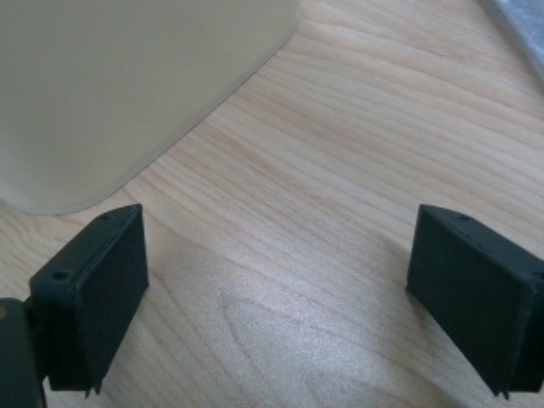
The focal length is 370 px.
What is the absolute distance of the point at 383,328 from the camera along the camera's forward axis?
9.9cm

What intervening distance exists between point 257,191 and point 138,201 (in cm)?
3.8

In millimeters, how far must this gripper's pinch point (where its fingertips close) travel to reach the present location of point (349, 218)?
23

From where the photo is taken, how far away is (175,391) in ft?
0.290

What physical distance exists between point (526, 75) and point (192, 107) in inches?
5.11

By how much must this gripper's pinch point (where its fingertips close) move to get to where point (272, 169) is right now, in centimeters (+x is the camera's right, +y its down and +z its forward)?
(-0.1, -1.8, 0.9)

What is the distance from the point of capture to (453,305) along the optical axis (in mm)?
77

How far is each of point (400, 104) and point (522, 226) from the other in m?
0.057

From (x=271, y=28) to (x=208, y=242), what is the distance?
9.3cm

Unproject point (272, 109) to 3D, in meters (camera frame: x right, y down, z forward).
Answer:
(0.000, -0.034, 0.135)

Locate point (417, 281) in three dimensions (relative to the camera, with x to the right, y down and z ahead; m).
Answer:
(0.038, 0.020, 0.099)

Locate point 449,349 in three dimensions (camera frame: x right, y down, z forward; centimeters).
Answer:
(4.6, 3.7, 9.8)

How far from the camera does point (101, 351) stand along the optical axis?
6.5 centimetres

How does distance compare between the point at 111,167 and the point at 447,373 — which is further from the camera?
the point at 111,167

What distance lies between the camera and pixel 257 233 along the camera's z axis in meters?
0.110

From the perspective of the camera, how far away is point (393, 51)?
154mm

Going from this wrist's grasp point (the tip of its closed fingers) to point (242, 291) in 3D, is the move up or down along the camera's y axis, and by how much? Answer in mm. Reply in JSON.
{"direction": "down", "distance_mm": 18}

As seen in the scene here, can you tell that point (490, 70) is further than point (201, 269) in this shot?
Yes

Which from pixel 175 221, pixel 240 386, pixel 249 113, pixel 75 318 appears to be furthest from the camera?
pixel 249 113

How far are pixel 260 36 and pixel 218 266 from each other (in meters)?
0.093

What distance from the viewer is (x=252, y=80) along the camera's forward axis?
142mm

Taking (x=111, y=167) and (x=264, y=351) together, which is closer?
(x=264, y=351)

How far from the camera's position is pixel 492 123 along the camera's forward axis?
0.450ft

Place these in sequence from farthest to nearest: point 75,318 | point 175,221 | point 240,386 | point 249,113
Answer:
point 249,113 > point 175,221 > point 240,386 > point 75,318

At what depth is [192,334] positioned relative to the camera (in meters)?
0.095

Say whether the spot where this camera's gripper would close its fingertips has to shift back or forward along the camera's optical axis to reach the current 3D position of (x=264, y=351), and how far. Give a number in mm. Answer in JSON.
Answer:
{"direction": "back", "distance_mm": 18}
